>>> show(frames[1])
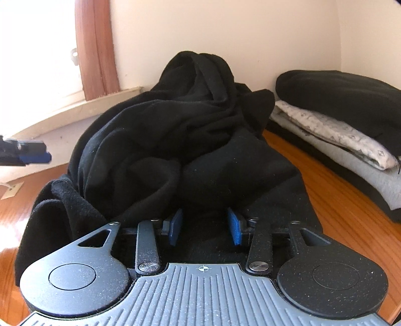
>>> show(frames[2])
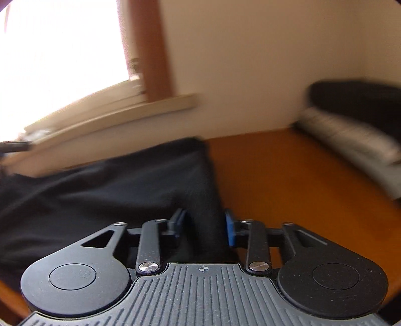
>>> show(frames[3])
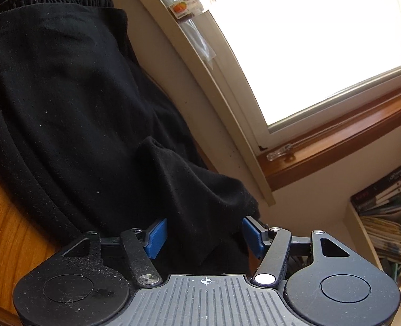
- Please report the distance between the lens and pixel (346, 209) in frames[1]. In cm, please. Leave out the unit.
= 16.4
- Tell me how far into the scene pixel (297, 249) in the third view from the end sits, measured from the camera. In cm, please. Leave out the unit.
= 6.2
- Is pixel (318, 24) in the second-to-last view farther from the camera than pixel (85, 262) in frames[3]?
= Yes.
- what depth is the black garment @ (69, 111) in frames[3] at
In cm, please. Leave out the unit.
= 11.9
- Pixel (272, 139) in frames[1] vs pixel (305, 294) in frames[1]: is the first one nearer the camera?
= No.
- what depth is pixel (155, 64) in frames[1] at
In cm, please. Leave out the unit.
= 31.1
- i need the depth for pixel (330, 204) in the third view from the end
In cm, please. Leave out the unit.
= 17.8
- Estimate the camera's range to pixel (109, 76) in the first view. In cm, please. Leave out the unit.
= 28.6
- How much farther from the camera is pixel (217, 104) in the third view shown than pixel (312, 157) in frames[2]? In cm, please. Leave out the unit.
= 10.1
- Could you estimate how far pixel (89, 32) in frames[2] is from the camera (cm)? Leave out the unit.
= 41.4
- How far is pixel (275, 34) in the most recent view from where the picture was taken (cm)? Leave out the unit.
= 41.5
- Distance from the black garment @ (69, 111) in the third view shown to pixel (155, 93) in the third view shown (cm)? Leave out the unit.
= 15.5
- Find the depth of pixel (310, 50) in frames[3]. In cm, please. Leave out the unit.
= 44.3
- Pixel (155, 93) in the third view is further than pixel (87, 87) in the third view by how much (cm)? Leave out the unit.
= 11.9
